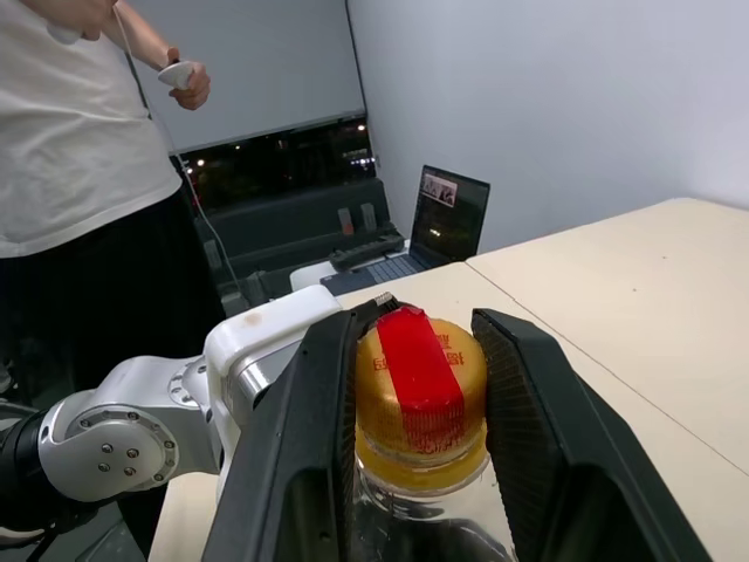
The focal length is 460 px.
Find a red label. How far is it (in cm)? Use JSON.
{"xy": [427, 389], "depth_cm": 8.1}
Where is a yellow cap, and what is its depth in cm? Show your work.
Pixel: (419, 363)
Edge pixels: (421, 312), (421, 492)
Size in the image = 492 − 312 = 180 px
Actual size ≈ 3.5 cm
Distance from the camera = focal length × actual size ÷ size in the image = 460 × 3.5 ÷ 180 = 8.9 cm
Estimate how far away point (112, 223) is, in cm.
78.3
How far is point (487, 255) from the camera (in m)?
0.673
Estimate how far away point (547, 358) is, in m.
0.074
